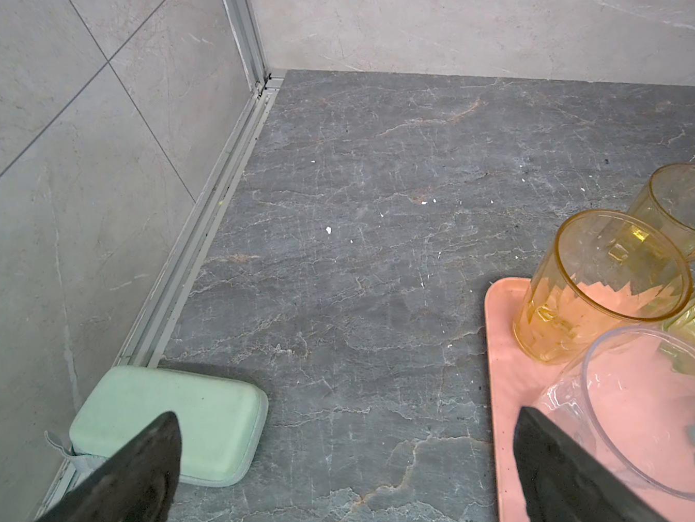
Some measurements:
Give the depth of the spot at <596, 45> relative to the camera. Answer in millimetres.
The depth is 523 mm.
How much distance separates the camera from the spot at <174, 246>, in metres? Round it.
Somewhere near 0.51 m.
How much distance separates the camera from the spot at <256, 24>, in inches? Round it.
Maybe 23 in.
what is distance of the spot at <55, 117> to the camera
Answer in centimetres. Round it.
It's roughly 32 cm from the lens.
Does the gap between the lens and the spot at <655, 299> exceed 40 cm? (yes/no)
no
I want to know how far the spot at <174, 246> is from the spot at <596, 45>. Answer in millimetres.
roughly 706 mm
